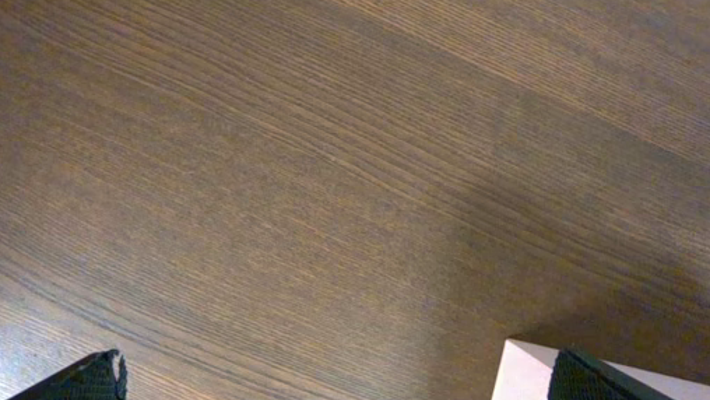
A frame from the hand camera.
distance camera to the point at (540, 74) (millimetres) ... 322
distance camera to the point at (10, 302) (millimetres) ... 297
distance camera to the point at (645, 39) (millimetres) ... 326
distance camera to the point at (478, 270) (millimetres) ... 312
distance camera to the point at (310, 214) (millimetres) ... 309
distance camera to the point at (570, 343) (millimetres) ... 312
